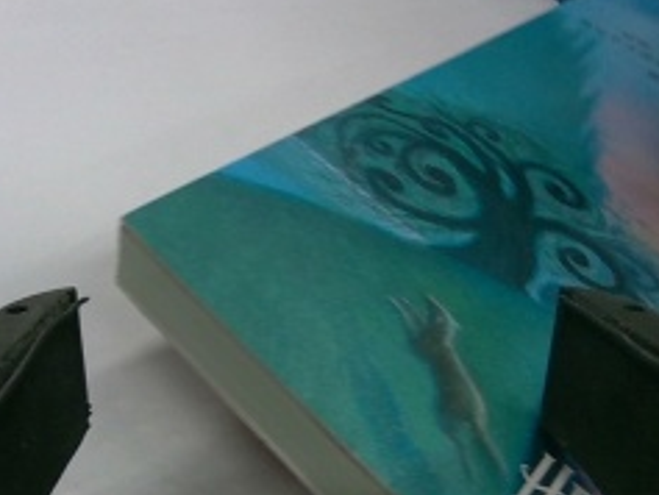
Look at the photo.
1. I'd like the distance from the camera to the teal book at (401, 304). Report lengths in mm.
114
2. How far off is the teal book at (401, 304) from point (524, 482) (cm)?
3.6
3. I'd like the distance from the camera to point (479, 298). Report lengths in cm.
12.0
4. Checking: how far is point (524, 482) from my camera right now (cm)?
9.6
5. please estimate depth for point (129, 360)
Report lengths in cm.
14.1
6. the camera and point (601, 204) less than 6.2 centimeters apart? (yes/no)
no
